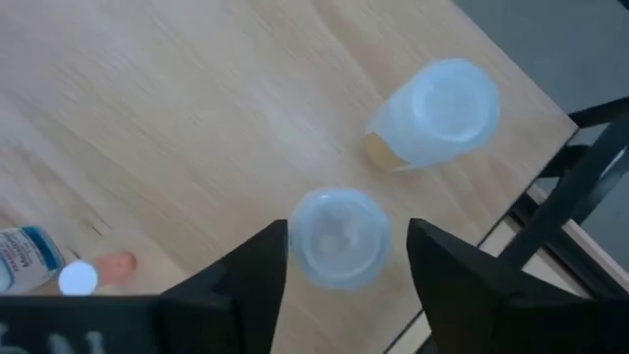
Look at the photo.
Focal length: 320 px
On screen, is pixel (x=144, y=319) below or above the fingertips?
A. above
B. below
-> B.
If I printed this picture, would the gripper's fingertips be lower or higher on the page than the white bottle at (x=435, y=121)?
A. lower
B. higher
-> A.
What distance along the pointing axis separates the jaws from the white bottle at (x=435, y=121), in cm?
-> 0.7 cm
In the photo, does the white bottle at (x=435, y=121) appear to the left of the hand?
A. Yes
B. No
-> B.
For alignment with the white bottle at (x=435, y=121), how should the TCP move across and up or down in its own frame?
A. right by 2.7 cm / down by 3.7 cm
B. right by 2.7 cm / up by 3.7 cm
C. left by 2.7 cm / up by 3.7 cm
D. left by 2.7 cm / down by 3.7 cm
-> B.
